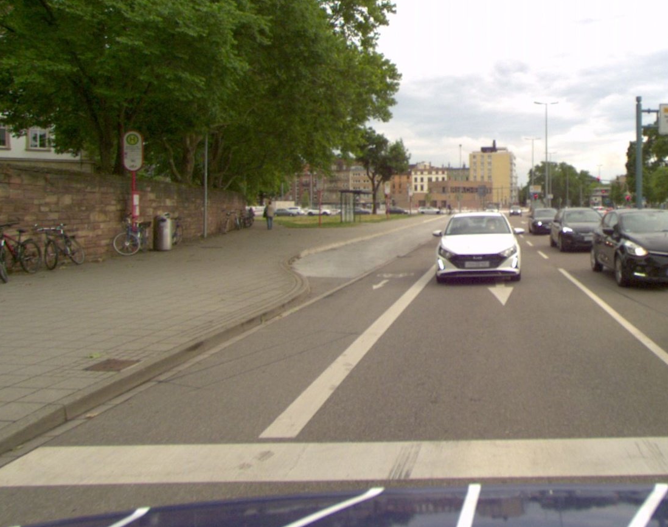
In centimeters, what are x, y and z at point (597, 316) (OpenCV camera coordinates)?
(382, 80, 743)

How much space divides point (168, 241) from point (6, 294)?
7.86 metres

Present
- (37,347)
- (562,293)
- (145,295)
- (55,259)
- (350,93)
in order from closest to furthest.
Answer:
1. (37,347)
2. (562,293)
3. (145,295)
4. (55,259)
5. (350,93)

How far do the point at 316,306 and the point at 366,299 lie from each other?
922mm

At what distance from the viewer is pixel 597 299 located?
342 inches

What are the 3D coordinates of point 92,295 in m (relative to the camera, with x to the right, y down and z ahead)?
(-3.94, 0.49, 11.18)

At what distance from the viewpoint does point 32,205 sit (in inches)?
552

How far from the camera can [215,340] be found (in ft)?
24.4

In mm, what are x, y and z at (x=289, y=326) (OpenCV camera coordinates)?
(-497, 886, 8560)

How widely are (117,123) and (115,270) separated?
5.13m

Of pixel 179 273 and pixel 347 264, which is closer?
pixel 179 273

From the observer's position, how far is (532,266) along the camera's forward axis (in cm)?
1426

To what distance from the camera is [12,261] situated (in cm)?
1278

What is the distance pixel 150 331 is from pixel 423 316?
3646 millimetres

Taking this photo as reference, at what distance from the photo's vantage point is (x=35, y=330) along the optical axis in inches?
328

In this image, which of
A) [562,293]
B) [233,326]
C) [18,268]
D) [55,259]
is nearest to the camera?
[233,326]

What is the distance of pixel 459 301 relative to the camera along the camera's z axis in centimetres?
966

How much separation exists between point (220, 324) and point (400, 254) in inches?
509

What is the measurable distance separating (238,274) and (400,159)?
2255 inches

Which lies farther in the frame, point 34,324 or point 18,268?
point 18,268

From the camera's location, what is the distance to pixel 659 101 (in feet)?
89.7

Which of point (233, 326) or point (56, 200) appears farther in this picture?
point (56, 200)

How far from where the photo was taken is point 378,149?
220 feet
